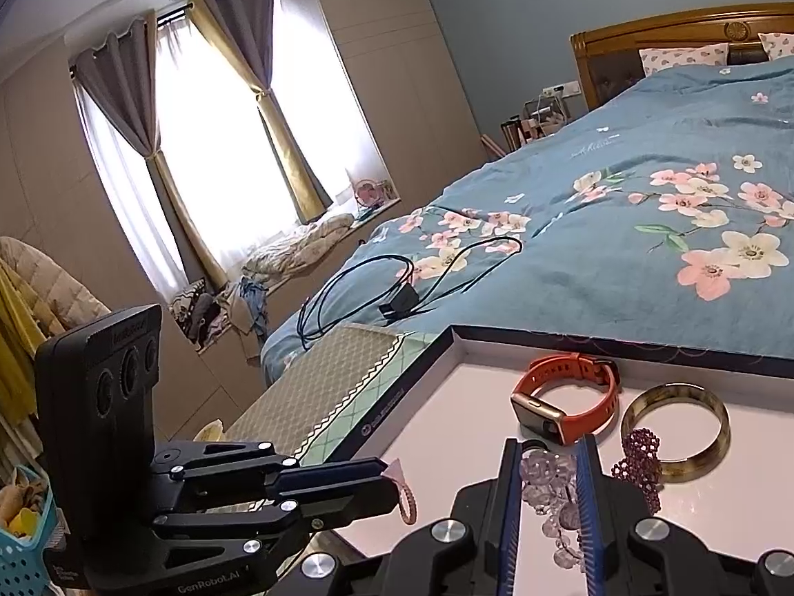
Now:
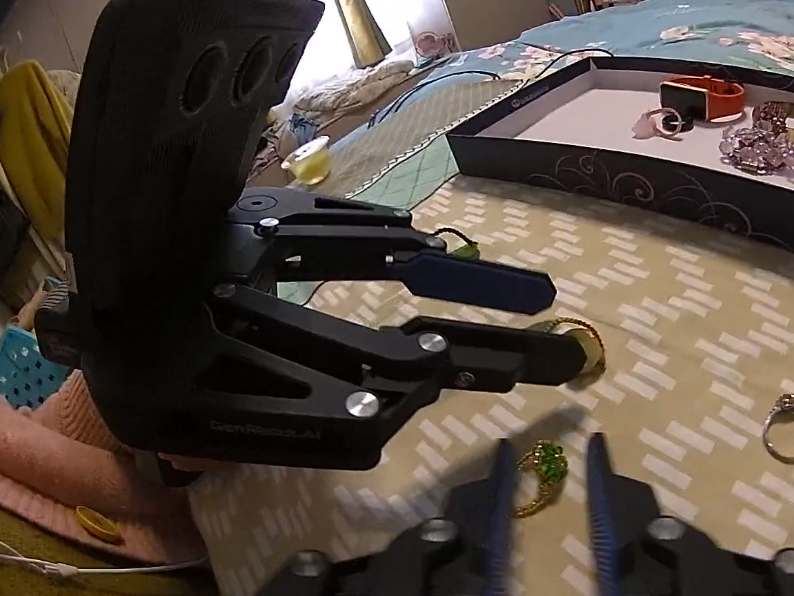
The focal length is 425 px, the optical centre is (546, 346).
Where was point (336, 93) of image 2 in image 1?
[281, 255]
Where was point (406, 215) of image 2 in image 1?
moved
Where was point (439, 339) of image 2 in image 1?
moved
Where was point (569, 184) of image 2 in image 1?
hidden
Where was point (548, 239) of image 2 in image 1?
out of view
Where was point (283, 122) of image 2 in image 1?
[234, 286]
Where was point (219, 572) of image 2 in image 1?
out of view
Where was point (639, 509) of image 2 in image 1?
on the gripper
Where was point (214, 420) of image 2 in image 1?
on the gripper
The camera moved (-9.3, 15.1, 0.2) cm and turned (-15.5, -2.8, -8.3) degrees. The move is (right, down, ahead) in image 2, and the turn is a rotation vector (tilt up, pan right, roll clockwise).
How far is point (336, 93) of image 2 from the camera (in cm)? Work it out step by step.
In image 1: (281, 255)
Lens distortion: too large to triangulate
Depth ≈ 170.0 cm
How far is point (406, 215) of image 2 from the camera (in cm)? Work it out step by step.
In image 1: it moved, so can't triangulate
Depth ≈ 14.9 cm
